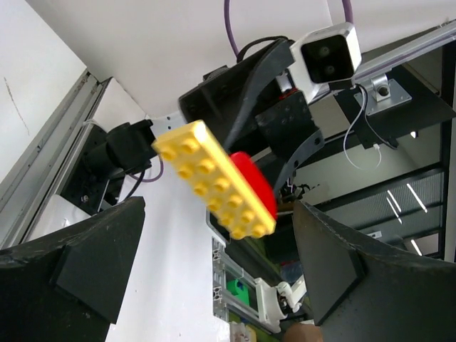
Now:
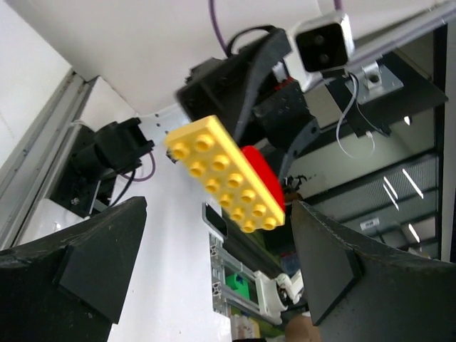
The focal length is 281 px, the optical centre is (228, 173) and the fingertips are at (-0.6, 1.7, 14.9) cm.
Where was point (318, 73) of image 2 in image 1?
[325, 84]
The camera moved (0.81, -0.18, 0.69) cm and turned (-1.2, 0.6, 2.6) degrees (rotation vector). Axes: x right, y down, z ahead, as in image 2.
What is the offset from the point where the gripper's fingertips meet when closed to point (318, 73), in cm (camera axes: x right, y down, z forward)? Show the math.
Same point in image 1: (325, 84)
Lens distortion: small
With the camera's turn undone = (325, 84) rotated by (1.2, -0.6, -2.6) degrees = (318, 74)
Shift in y = 74 - 73 = 1 px, too small to triangulate
Estimated depth ≈ 26.7 cm
Right of the camera = (x - centre x) * depth / focal length = (318 - 228) * 26.7 / 281 = 8.6 cm
Down from the camera = (y - centre y) * depth / focal length = (73 - 173) * 26.7 / 281 = -9.5 cm
Offset = (right, down, depth) - fingertips = (8.6, -9.5, 26.7) - (-0.6, 1.7, 14.9) = (9.2, -11.2, 11.8) cm
Between the fingers? no
